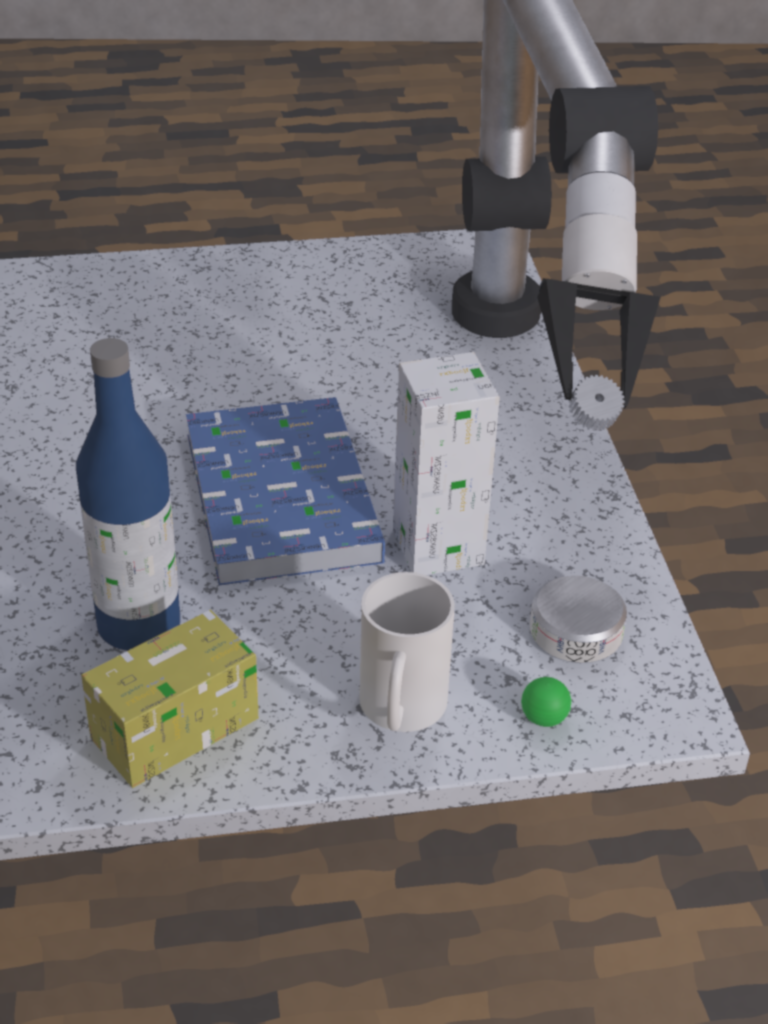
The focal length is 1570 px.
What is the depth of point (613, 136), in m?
1.433
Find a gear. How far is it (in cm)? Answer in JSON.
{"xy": [596, 403], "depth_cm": 134.0}
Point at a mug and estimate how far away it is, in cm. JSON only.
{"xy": [405, 662], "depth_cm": 128.1}
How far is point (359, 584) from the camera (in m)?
1.473
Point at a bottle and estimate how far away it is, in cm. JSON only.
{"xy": [126, 511], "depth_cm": 129.3}
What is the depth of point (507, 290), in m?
1.768
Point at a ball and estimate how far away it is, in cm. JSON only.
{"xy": [546, 701], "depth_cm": 131.6}
